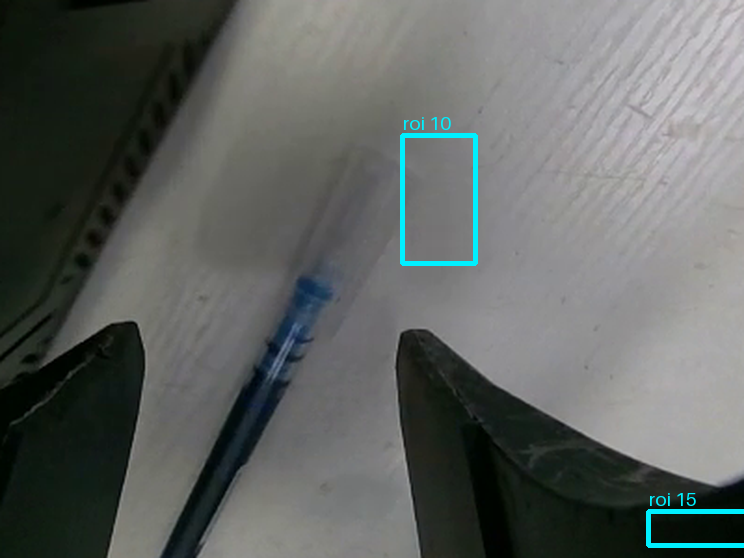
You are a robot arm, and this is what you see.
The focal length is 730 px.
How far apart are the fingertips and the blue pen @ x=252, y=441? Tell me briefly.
About 0.043 meters straight-line.
